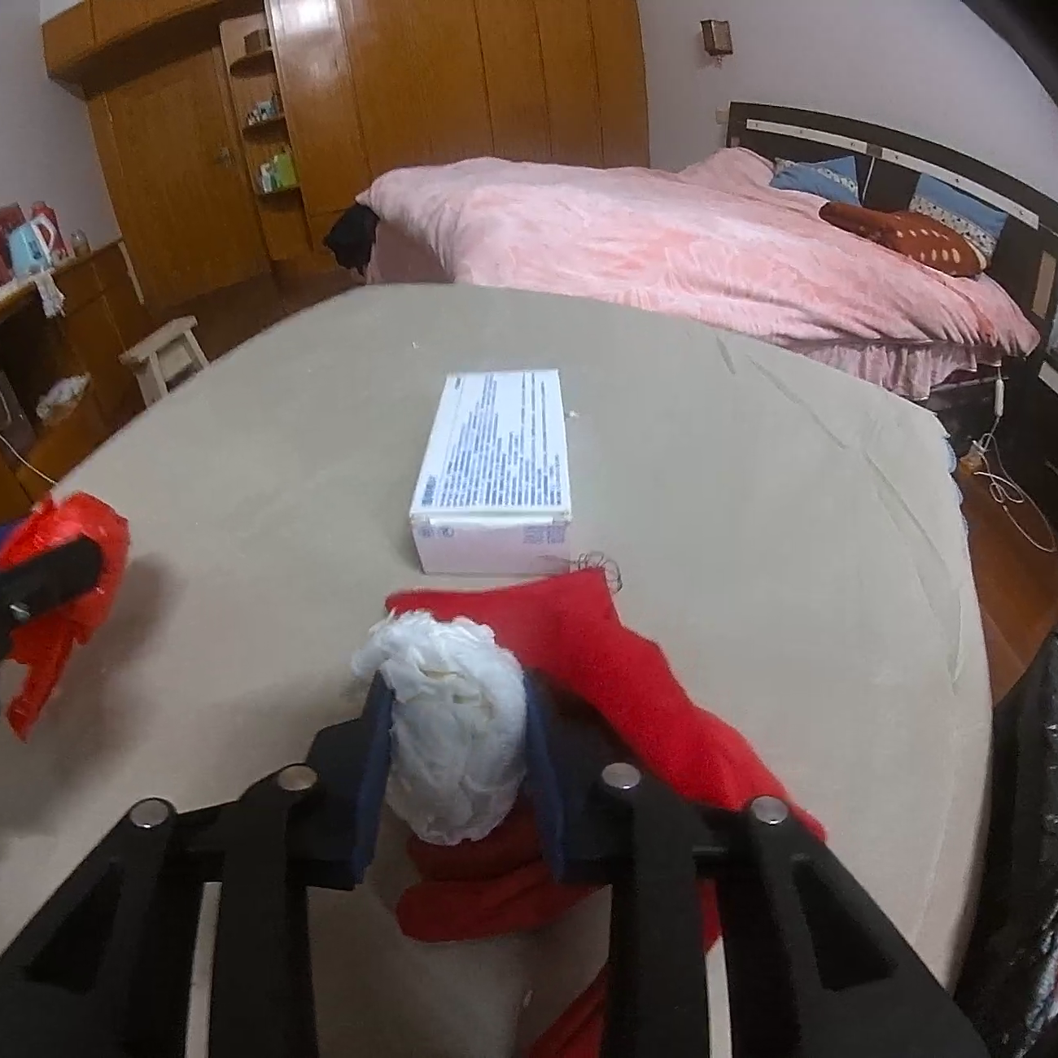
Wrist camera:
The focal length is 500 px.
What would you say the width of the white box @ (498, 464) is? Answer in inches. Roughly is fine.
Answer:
Around 2 in.
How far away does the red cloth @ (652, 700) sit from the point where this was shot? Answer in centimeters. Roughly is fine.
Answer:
Around 11 cm.
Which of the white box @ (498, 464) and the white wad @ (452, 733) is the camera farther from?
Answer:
The white box.
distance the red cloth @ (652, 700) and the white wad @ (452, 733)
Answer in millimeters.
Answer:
Around 47 mm.
